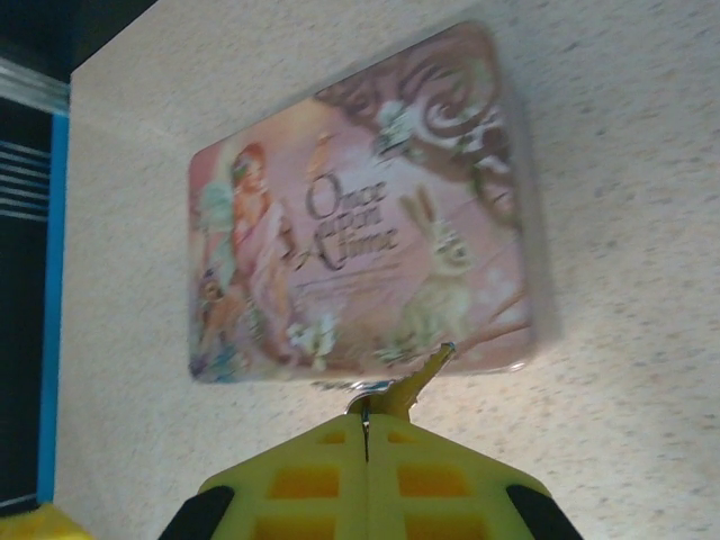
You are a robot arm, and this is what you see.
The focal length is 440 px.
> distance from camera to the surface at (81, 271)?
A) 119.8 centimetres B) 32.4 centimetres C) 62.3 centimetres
C
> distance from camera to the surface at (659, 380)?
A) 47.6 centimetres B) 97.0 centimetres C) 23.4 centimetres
C
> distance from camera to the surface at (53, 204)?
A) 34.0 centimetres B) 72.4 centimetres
B
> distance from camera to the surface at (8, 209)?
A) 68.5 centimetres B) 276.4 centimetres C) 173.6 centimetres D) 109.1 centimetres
A
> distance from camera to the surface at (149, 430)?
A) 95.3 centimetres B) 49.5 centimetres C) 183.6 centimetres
B
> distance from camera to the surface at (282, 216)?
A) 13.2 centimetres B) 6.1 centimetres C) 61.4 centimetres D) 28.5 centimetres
D
